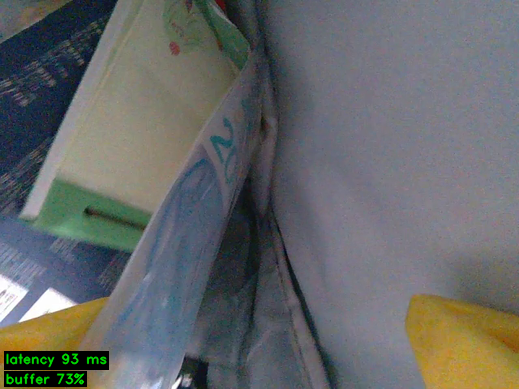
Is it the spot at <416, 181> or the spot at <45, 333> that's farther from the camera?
spot at <416, 181>

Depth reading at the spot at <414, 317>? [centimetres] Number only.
8.9

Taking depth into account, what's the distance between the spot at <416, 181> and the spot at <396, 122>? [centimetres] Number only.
2.1

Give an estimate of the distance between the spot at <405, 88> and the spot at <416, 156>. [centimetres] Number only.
2.2

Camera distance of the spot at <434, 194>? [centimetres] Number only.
9.9

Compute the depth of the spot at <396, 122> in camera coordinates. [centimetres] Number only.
11.0

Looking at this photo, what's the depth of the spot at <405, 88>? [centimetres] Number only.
10.3

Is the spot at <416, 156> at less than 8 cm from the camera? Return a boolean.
False

